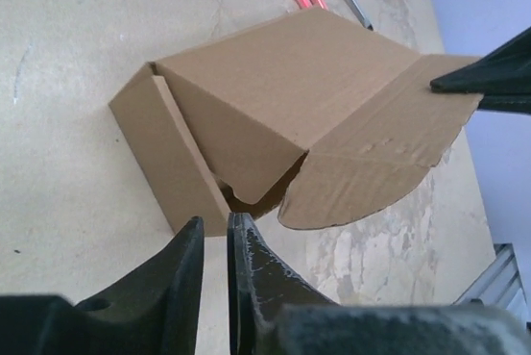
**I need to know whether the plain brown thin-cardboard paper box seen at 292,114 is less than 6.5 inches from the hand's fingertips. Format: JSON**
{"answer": true}

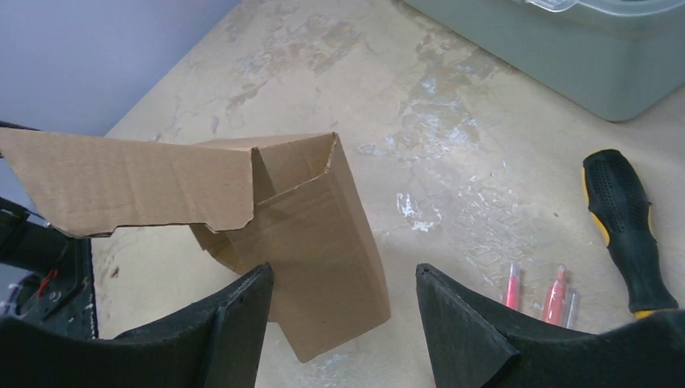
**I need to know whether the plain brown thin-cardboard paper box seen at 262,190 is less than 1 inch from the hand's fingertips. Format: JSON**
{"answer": false}

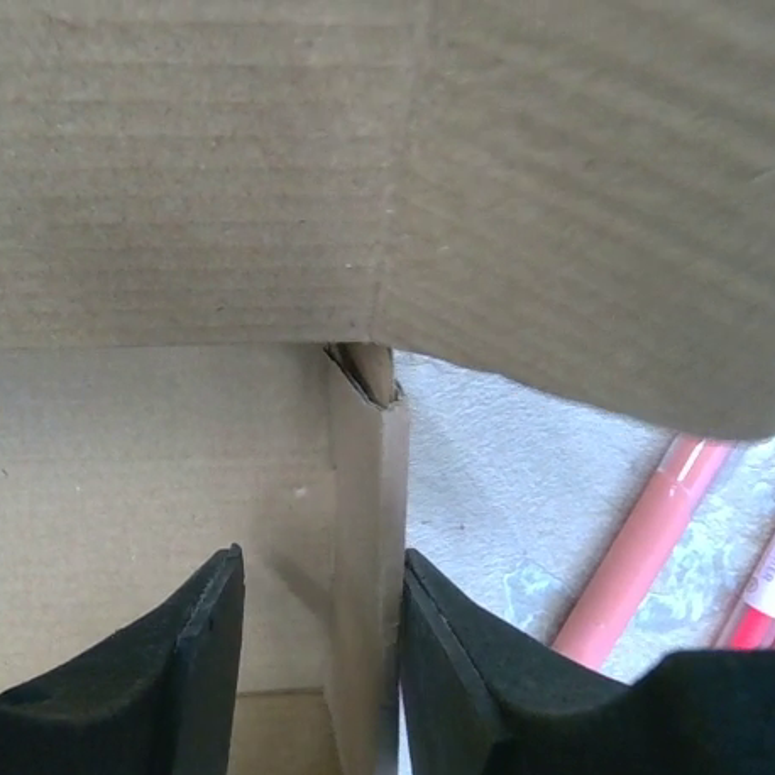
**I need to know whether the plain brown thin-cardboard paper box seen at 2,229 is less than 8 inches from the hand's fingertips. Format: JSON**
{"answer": true}

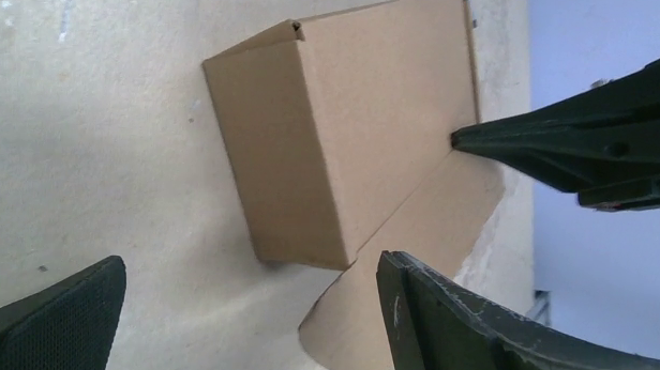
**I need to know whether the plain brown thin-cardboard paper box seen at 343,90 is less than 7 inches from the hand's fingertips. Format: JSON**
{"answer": true}

